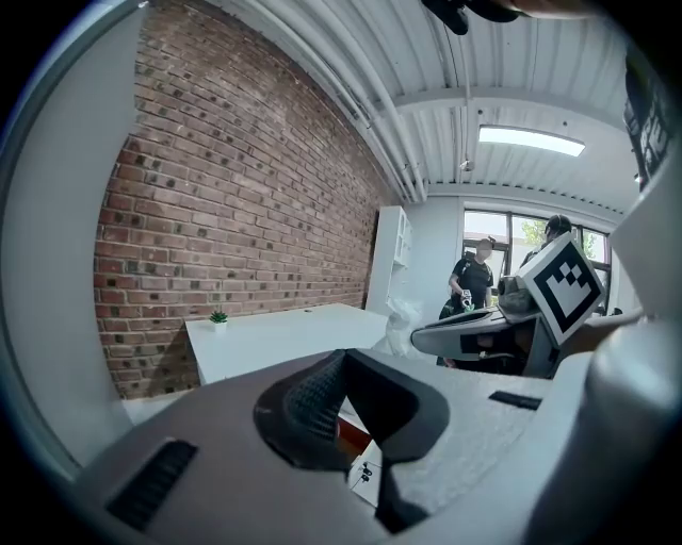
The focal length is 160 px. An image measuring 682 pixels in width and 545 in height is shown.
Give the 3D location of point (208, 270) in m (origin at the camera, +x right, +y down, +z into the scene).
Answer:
(-0.629, -0.001, 0.627)

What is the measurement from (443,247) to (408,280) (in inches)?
35.41

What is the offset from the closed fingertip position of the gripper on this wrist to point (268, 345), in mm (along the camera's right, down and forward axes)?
(-307, 245, 467)

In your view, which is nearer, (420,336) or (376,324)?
(420,336)

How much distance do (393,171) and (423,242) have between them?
1.416m

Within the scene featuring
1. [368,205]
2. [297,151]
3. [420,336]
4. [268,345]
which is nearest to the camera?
[420,336]

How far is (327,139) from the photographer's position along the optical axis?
44.00 inches

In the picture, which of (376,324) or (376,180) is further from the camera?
(376,180)

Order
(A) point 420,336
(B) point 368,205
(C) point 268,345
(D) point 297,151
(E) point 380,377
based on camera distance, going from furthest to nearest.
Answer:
(B) point 368,205 > (D) point 297,151 > (C) point 268,345 > (A) point 420,336 > (E) point 380,377

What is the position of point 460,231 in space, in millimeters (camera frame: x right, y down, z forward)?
(2173, -732, 2539)

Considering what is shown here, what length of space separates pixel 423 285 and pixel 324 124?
2.791 metres

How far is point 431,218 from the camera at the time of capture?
2811mm

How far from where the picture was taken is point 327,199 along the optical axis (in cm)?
124.3

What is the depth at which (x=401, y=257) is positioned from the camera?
6.952 feet

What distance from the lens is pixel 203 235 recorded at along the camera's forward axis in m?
0.585

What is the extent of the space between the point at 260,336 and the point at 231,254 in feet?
1.401

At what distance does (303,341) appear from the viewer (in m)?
0.681

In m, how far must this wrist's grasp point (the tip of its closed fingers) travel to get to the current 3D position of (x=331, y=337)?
0.723

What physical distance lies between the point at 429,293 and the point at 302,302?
2429 mm

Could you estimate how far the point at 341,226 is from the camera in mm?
1458

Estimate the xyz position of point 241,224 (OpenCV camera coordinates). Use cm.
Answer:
(-51.9, -24.2, 73.0)

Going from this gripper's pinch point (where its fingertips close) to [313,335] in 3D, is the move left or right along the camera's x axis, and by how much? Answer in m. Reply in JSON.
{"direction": "left", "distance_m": 0.151}

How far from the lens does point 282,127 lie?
782 millimetres

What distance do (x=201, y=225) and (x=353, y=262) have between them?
4.502ft

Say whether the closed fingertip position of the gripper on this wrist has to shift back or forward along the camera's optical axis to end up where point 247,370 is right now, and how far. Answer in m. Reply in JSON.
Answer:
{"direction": "forward", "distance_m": 0.288}

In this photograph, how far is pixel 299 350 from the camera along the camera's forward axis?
59.4 centimetres
